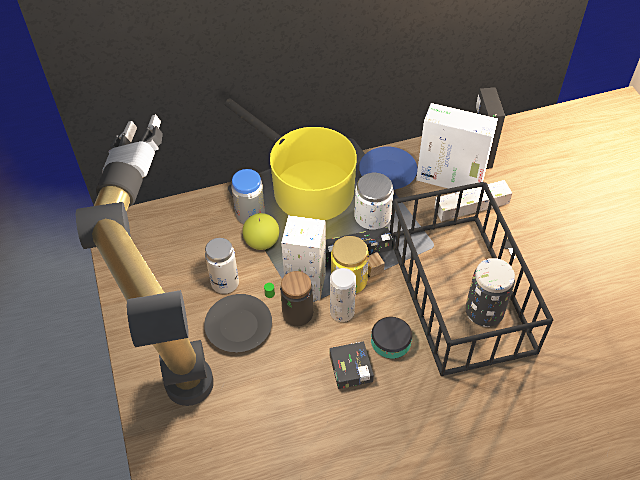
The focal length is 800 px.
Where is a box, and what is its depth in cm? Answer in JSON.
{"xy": [454, 147], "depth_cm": 181.8}
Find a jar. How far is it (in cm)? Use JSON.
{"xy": [373, 201], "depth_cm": 177.4}
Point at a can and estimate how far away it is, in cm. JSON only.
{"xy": [342, 294], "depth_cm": 161.9}
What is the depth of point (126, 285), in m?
1.262
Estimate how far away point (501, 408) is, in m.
1.587
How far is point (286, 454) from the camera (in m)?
1.534
